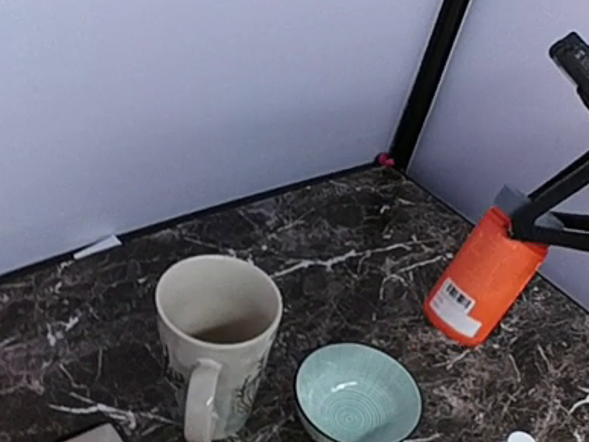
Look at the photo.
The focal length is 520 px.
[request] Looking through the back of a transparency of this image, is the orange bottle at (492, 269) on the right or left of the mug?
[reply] left
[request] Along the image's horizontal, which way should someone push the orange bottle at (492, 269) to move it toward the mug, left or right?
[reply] left
